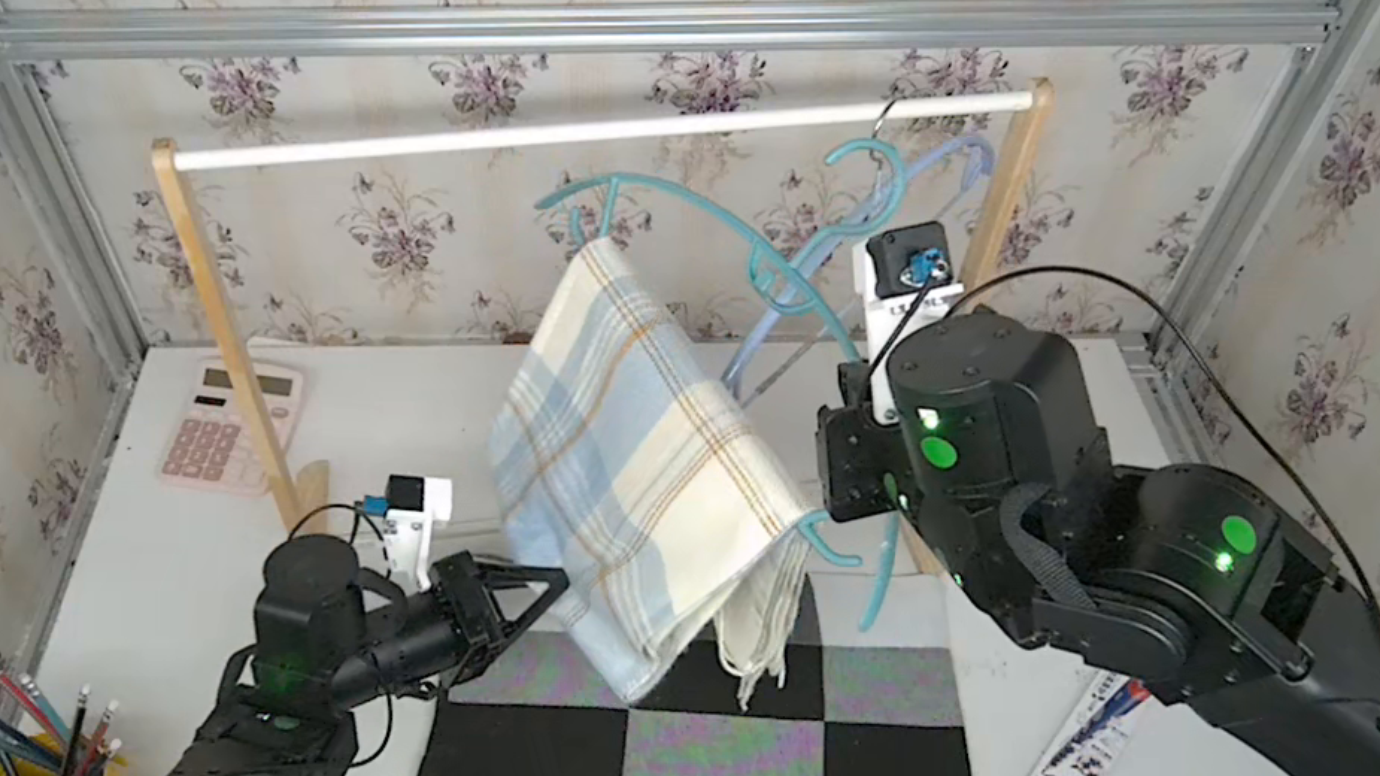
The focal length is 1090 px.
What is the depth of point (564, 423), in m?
0.79
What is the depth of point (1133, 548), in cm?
41.1
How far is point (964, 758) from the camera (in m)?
0.92
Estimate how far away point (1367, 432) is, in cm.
99.3
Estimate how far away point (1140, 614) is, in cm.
39.9
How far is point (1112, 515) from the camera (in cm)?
45.8
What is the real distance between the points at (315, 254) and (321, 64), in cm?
22.5
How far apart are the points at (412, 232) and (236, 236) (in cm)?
18.9
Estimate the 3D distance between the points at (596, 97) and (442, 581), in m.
0.55
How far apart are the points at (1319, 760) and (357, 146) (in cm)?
62.6
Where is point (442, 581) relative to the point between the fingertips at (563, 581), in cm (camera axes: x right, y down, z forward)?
-7.6, -1.0, -7.9
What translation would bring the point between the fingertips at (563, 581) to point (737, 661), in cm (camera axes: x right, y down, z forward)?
12.7, 5.6, -1.6
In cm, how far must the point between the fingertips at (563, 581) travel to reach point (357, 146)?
33.6
